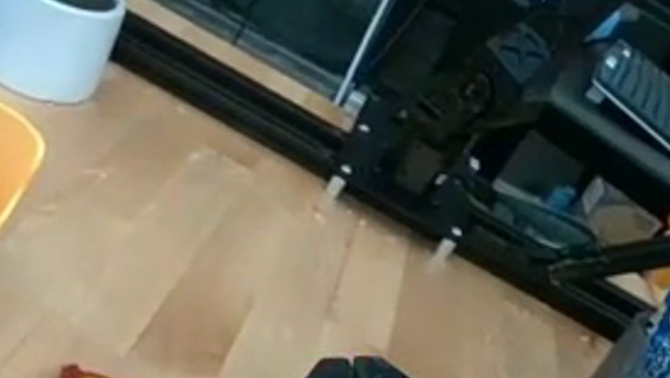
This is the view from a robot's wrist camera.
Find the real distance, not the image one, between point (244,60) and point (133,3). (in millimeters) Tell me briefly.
The 3D distance between point (244,60) and point (133,3) comes to 123 millimeters.

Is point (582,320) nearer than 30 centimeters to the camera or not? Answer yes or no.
No

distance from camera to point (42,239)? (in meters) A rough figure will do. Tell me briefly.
Point (42,239) lies at roughly 0.45 meters from the camera.

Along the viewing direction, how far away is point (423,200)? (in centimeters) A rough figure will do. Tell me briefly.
The camera sees point (423,200) at a depth of 69 centimeters.

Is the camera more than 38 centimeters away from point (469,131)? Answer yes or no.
Yes

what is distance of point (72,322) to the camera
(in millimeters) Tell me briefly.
The camera sees point (72,322) at a depth of 404 millimeters.

